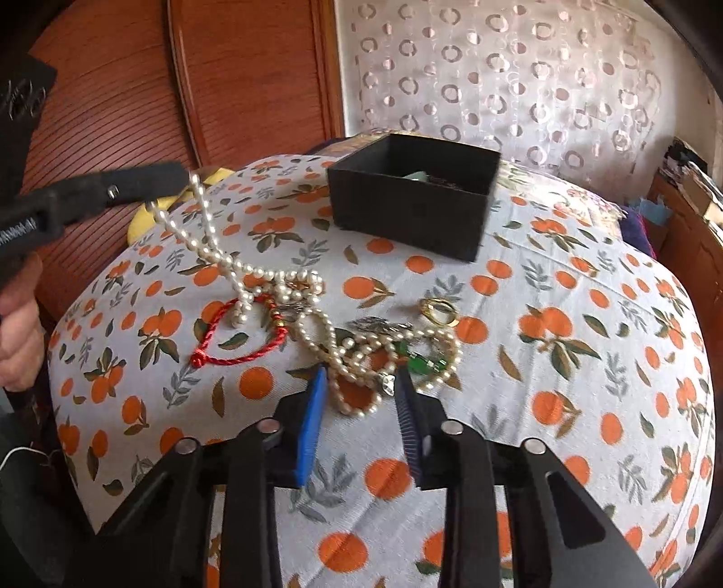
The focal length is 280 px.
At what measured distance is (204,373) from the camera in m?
0.15

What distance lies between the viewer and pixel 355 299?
0.18 meters

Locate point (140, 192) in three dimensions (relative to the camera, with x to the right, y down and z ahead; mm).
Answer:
(-99, -51, 88)

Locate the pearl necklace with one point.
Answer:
(251, 270)

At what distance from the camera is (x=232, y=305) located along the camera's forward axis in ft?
0.61

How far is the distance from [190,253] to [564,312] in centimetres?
33.2

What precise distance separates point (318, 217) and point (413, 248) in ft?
0.33

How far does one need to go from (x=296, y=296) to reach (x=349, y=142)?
1.21 meters

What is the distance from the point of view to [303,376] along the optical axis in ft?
0.48

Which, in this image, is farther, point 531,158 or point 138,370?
point 531,158

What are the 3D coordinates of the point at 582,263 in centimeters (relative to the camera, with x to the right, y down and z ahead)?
(20.1, -3.7, 19.1)

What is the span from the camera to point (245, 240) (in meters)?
0.24

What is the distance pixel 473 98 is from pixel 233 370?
82.93 inches

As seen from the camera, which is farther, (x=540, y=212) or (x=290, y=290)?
(x=540, y=212)

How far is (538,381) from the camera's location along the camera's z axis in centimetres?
13.0

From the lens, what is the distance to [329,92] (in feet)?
3.46

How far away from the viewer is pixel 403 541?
0.09m

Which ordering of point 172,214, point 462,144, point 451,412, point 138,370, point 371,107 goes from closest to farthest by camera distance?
point 451,412 < point 138,370 < point 462,144 < point 172,214 < point 371,107
